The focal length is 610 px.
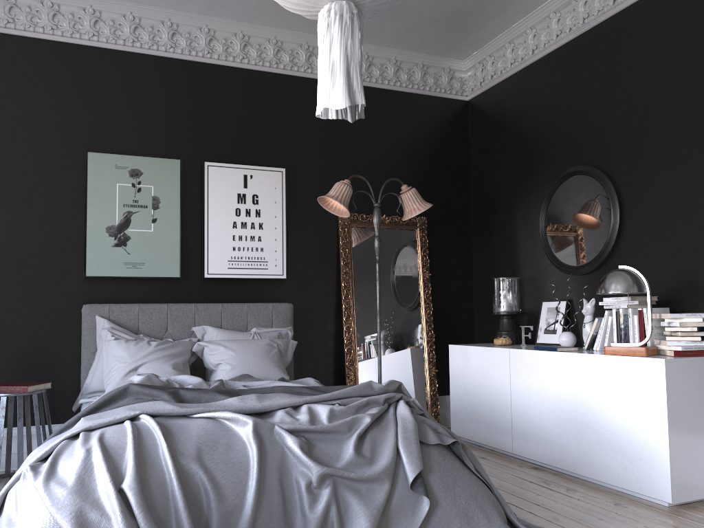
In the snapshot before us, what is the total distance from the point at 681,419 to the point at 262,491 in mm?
2527

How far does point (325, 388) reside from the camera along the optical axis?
12.2 ft

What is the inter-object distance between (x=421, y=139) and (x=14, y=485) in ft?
16.3

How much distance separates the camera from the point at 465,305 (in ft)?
21.5

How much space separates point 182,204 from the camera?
17.9ft

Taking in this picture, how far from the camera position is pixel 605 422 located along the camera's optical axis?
4.02 metres

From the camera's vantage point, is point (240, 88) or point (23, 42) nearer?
point (23, 42)

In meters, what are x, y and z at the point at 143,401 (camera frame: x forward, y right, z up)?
(3.18, -1.09, -0.65)

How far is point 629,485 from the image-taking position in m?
3.83

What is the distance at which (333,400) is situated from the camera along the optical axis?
3.36 m

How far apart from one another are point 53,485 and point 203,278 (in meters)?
3.03

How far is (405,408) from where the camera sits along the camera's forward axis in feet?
10.6

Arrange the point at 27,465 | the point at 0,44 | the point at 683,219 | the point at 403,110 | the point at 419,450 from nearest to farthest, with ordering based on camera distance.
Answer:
the point at 27,465 → the point at 419,450 → the point at 683,219 → the point at 0,44 → the point at 403,110

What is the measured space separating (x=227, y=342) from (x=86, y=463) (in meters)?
2.36

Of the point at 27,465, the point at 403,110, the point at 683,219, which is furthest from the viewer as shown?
the point at 403,110

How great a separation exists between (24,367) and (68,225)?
3.95 feet

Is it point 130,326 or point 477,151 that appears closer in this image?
point 130,326

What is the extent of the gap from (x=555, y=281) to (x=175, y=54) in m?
3.96

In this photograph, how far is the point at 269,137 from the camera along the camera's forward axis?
5.82m

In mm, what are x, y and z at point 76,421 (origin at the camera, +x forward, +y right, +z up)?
(3190, -1441, -758)

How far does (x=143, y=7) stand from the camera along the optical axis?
5.34 m

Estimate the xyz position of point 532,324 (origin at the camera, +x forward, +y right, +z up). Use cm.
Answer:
(569, 169, -45)

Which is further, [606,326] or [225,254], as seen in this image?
[225,254]
